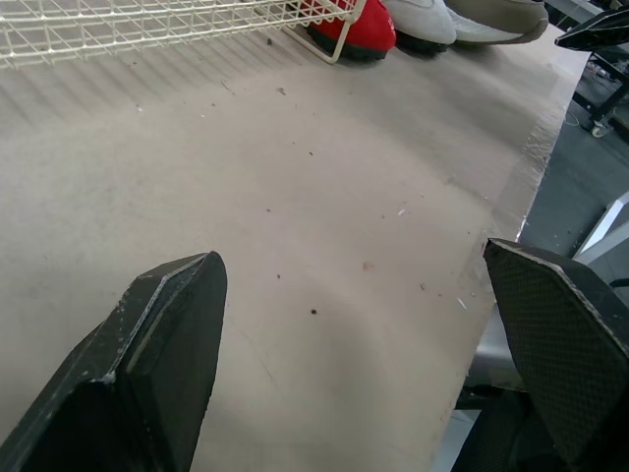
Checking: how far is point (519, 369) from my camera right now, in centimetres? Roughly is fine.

I'd estimate 8 cm.

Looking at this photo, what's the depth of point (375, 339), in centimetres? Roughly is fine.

15 cm or so.

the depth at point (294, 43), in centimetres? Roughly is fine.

Looks like 28 cm.

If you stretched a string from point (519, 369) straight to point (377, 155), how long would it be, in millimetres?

I get 168 mm.

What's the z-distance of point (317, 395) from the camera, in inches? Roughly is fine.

That's 5 in.

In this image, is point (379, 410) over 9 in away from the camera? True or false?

False.

